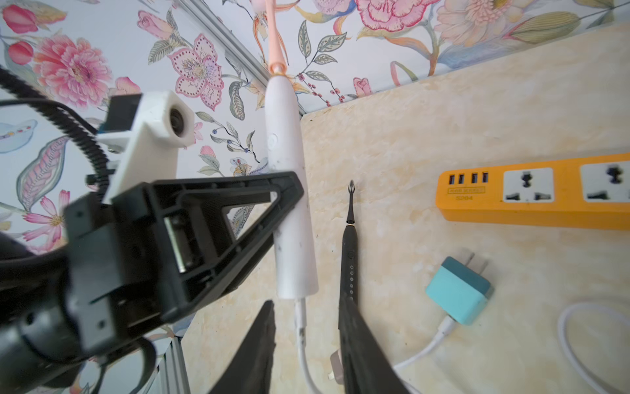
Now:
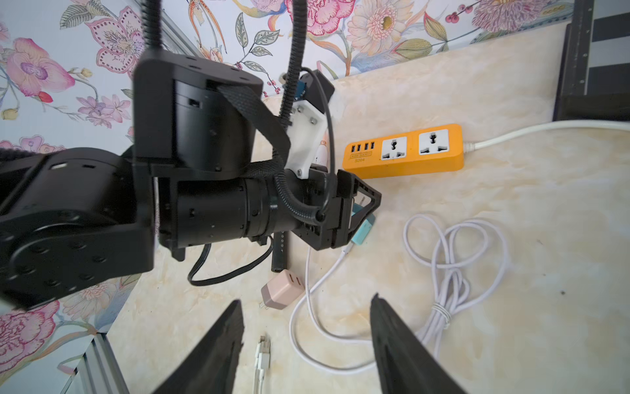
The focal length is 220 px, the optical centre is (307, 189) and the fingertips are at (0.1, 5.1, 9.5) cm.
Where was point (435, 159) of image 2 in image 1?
[622, 212]
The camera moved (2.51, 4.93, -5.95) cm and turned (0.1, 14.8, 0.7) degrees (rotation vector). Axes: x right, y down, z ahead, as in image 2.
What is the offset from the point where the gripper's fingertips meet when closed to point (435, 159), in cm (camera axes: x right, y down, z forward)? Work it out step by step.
Match in image 1: (622, 212)
Lens distortion: small
Corrected for the turn = (622, 212) rotated by (-0.1, -14.8, -0.7) degrees = (494, 204)
Parallax in x = 494 − 435 = 59 px
Pixels from centre = 494 − 307 = 187 px
Depth = (focal length × move right − pixels from centre × move ahead) ÷ parallax = (220 × 2.51 − 187 × (-5.95)) ÷ 59 = (552.2 − (-1112.65)) ÷ 59 = 1664.85 ÷ 59 = 28.2 cm
Right of the camera ≈ 16.5 cm
Down from the camera ≈ -3.6 cm
From the fingertips = (right, down, depth) − fingertips = (16.5, -3.6, 28.2) − (0.1, 5.1, 9.5) = (16.4, -8.7, 18.7) cm
Is that point where the fingertips would close? no
